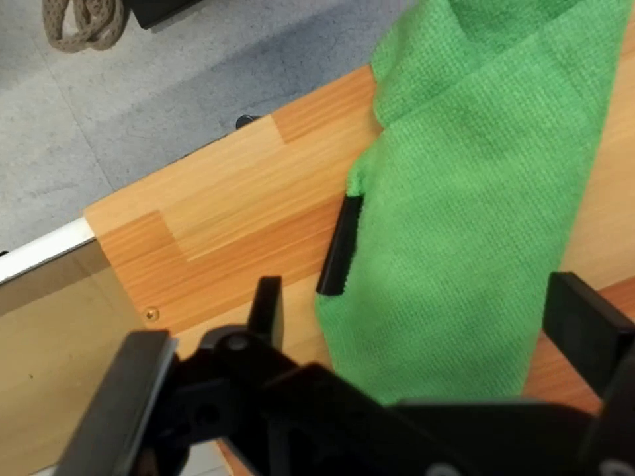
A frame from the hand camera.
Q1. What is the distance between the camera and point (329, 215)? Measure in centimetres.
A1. 23.3 cm

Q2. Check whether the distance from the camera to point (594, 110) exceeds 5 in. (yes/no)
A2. yes

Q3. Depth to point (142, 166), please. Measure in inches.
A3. 34.6 in

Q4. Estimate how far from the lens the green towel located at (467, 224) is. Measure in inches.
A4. 8.6 in

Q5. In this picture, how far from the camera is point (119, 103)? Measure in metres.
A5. 0.856 m

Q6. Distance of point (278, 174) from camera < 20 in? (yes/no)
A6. yes

